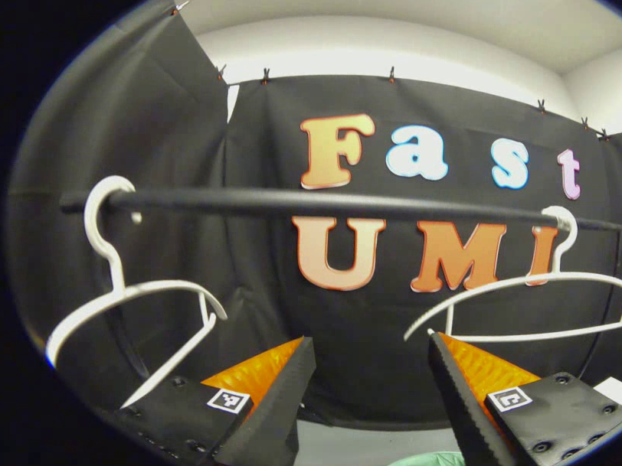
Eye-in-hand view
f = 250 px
- Given the point at (207, 267) and the point at (177, 178), return the one farther from the camera.
- the point at (207, 267)
- How much distance separates the camera from the point at (236, 100)?
- 92.6 cm
- In this picture, how far from the camera is the point at (492, 187)?
- 68.1 cm
